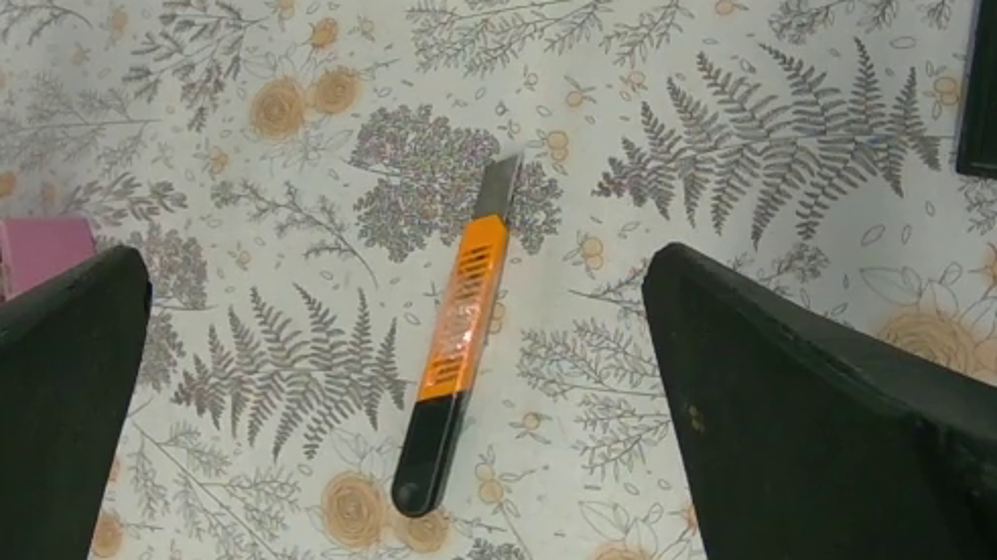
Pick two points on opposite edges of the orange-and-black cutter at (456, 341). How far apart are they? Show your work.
Real size ≈ 19.1 cm
Edges: (410, 517), (506, 158)
Apparent size = √((506 − 410)² + (517 − 158)²) = 372 px
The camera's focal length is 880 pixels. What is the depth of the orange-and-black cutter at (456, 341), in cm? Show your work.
Distance = focal length × real size ÷ apparent size = 880 × 19.1 ÷ 372 = 45.2 cm
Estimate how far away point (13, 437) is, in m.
0.10
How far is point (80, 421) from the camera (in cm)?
11.8
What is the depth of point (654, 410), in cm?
42.3
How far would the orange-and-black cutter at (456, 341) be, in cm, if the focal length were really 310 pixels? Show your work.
Distance = focal length × real size ÷ apparent size = 310 × 19.1 ÷ 372 = 15.9 cm
